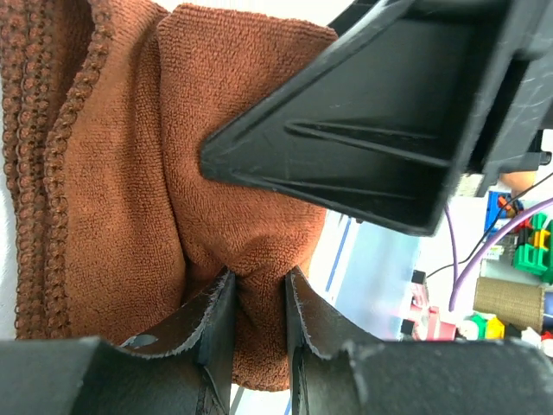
Determine whether the spot at pixel 525,286 is positioned at a distance of less than 100cm from the camera.
Answer:
No
For this image, determine the depth of the spot at pixel 367,47. Measure in centimeters.
Answer:
9.0cm
In this picture, how far from the camera is the spot at pixel 315,73, in centimeters?
Answer:
9.4cm
